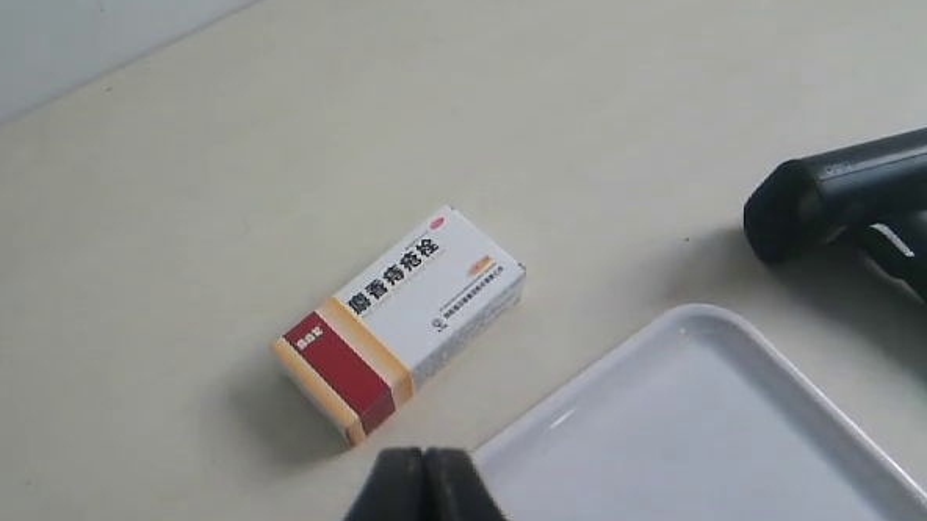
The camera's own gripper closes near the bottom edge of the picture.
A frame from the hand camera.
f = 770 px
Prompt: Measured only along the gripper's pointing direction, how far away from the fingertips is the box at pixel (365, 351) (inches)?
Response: ~9.5 in

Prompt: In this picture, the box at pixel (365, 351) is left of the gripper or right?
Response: left

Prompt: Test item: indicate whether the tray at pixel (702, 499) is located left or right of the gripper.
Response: right

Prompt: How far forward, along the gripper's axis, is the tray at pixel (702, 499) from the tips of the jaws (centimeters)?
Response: ~20.8 cm

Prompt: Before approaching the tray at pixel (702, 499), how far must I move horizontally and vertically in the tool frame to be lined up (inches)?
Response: right: 5.1 in, then down: 5.7 in

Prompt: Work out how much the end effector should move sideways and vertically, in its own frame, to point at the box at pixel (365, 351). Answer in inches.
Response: left: 1.2 in, then down: 3.3 in

